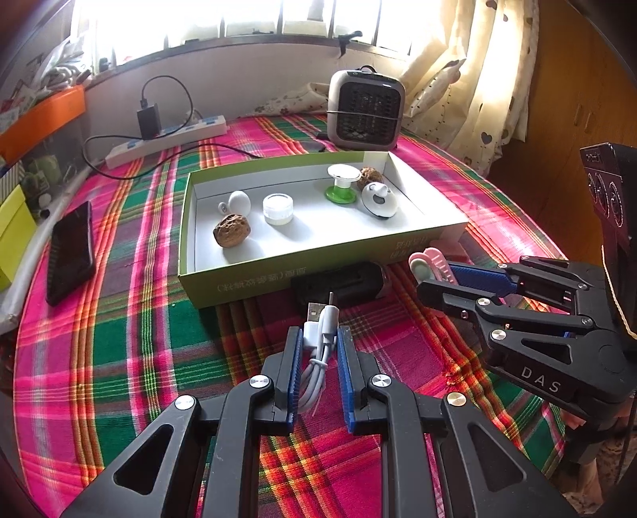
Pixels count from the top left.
the plaid tabletop at column 120, row 339 depth (from camera)	13.1 centimetres
the surface at column 503, row 150 vs the surface at column 287, row 420 nearer camera	The surface at column 287, row 420
range to the surface at column 317, row 259	15.7 centimetres
the surface at column 174, row 377 depth (from camera)	12.3 centimetres
the plaid tabletop at column 120, row 339 to the surface at column 317, row 259 dist	15.8 centimetres
lens-to-surface at column 373, row 131 distance	33.0 centimetres
depth reading for the surface at column 285, row 406	7.0 centimetres
